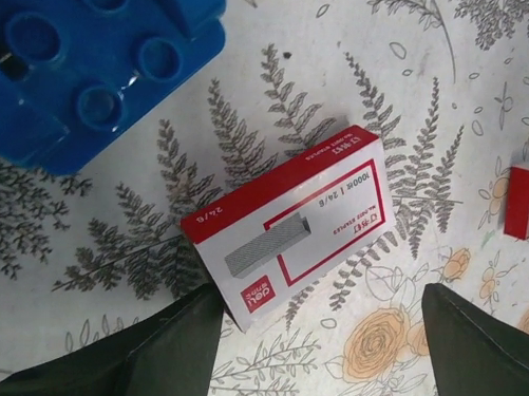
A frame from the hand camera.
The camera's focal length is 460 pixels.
1. Should the hand be moved left or right to match up with the red-white staple box at [283, 229]? Answer in a sentence.
Pretty sure it's left.
2. what is distance of the blue toy to the camera
Round it. Tell me briefly.
About 8 cm.
3. Side offset from my fingertips to the blue toy? Round it. Tell me briefly.
Probably 5 cm to the left.
